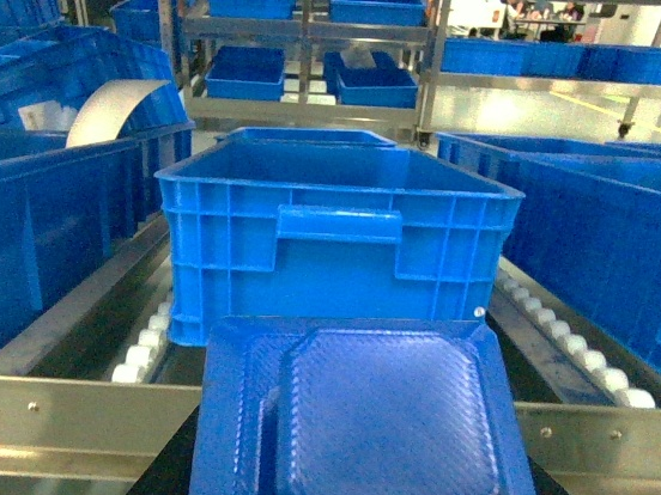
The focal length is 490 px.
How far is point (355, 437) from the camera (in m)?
0.061
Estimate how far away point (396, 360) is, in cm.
6.6
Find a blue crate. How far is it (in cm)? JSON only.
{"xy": [293, 230], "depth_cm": 39.7}
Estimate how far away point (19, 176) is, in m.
0.429
